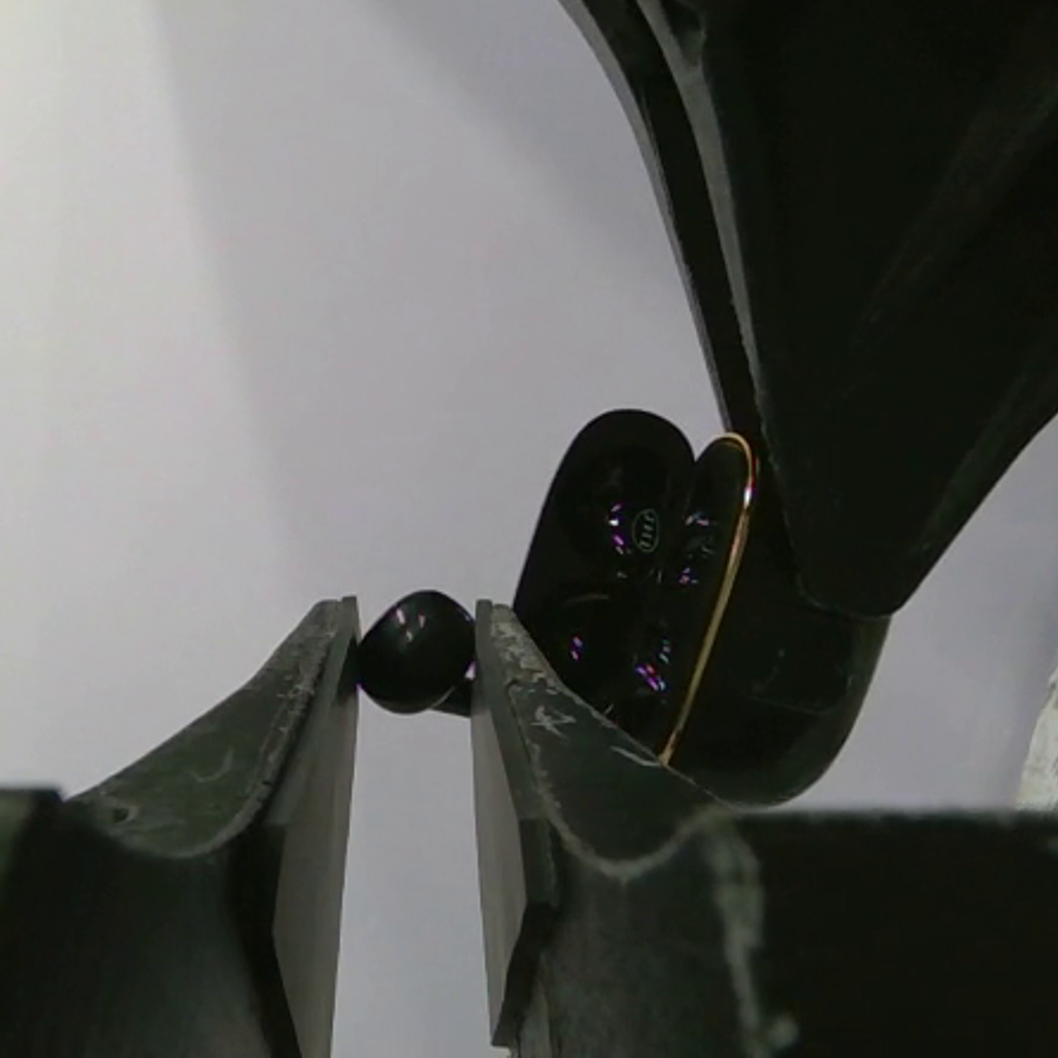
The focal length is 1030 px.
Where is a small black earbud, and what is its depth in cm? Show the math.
Position in the image: (419, 619)
Edges: (413, 712), (418, 593)
Size in pixels = sqrt((418 - 413)**2 + (712 - 593)**2) = 119 px
Physical size ~ 1.6 cm
Depth = focal length * physical size / size in pixels = 1030 * 1.6 / 119 = 13.8 cm
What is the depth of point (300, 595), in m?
0.683
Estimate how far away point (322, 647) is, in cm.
11.7
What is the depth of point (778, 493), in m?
0.131
